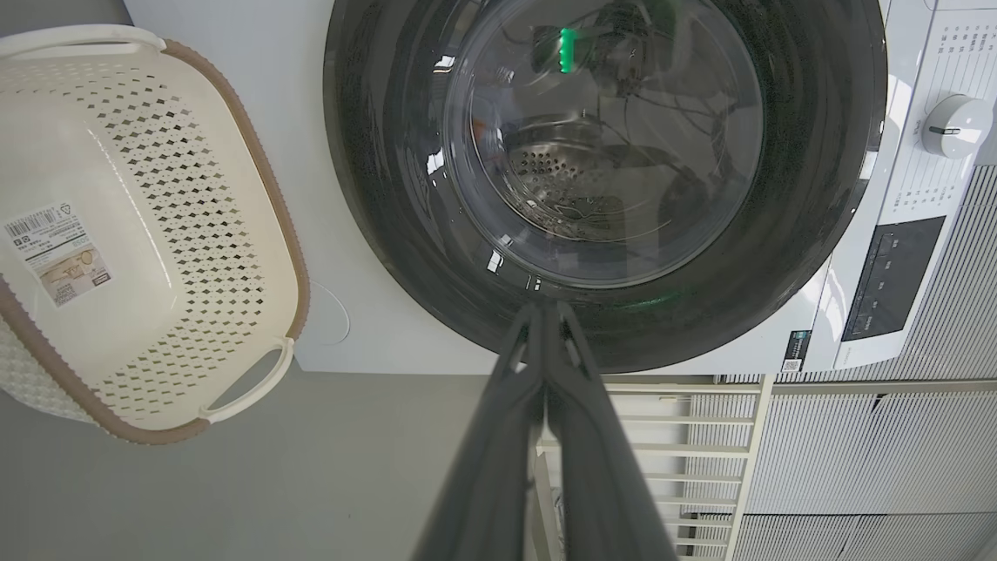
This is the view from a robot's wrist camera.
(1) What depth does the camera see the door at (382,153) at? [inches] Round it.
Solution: About 15 in.
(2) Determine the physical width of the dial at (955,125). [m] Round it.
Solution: About 0.05 m.
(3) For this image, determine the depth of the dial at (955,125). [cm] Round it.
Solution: About 33 cm.
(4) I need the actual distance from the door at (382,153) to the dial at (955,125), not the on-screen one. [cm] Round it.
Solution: About 48 cm.
